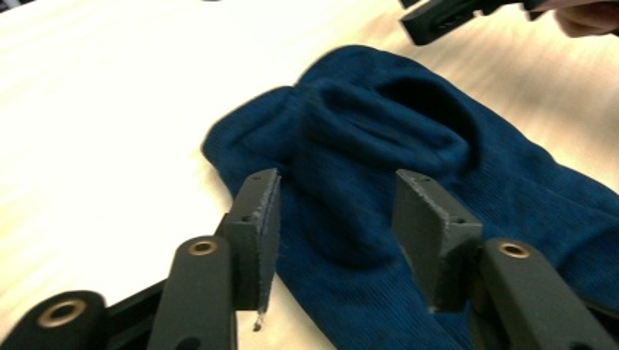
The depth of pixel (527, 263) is 0.06 meters.
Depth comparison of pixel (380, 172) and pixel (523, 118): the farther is pixel (523, 118).
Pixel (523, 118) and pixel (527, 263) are 0.24 meters apart.
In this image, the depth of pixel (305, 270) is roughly 0.17 meters.
